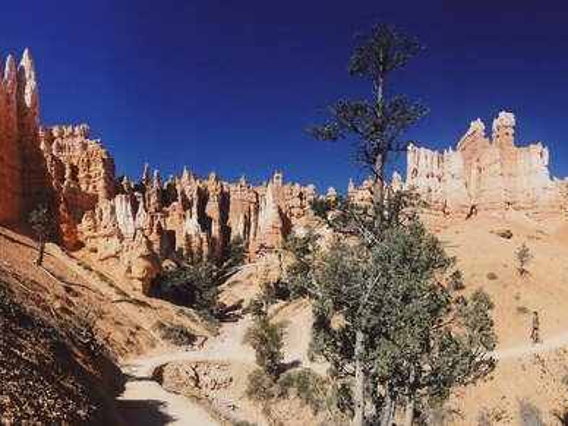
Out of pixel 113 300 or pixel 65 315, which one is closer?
pixel 65 315

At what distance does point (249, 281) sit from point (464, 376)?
178ft

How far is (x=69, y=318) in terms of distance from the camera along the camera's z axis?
33352 mm

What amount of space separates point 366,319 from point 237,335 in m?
36.8

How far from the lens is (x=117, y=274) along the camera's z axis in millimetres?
51046

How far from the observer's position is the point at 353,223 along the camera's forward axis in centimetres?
1362

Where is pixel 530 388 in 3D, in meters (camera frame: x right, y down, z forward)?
(13.46, 9.60, 25.99)

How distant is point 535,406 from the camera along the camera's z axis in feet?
82.5

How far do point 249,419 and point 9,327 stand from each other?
15.3m

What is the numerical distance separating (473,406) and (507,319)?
10504mm

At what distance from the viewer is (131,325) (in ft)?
138

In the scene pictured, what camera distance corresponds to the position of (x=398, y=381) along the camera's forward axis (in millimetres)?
13268

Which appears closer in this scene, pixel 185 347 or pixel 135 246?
pixel 185 347

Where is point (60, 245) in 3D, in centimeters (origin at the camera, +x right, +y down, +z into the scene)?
(-2276, 333, 5440)

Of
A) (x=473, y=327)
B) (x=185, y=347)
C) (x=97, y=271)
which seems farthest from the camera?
(x=97, y=271)

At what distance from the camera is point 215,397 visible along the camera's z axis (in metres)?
33.9

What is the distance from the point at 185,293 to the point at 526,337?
38.0 m

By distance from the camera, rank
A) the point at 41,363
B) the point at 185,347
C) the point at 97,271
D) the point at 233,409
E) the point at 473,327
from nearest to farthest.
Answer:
the point at 473,327 < the point at 41,363 < the point at 233,409 < the point at 185,347 < the point at 97,271

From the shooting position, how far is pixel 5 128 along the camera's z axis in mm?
53396

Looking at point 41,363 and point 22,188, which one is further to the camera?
point 22,188

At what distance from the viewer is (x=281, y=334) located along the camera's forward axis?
39089 mm

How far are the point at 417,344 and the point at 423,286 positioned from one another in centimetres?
203

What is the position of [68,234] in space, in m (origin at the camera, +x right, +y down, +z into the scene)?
(-22.34, 2.30, 55.14)
